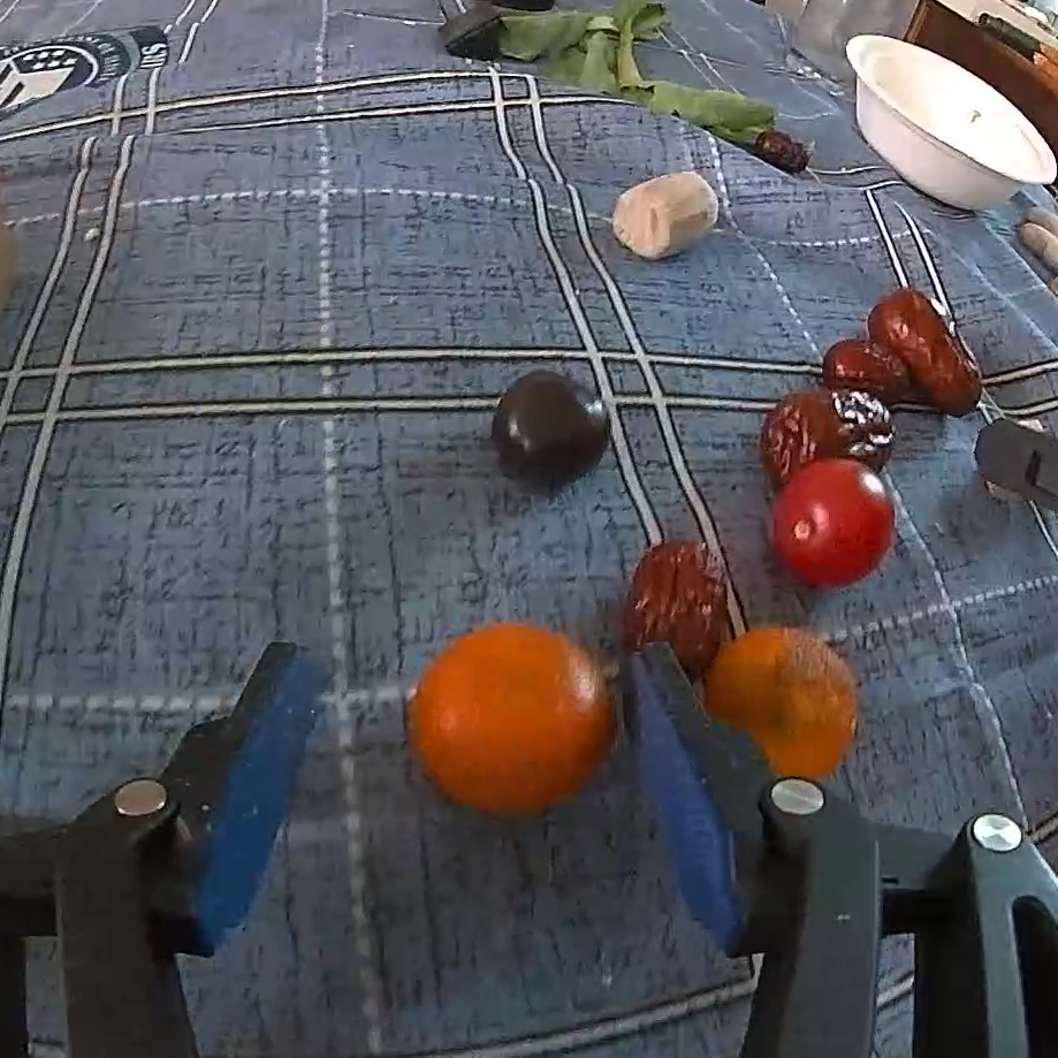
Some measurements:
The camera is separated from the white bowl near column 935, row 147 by 11in.
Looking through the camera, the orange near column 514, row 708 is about 4in away.
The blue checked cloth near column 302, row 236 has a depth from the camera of 8in.
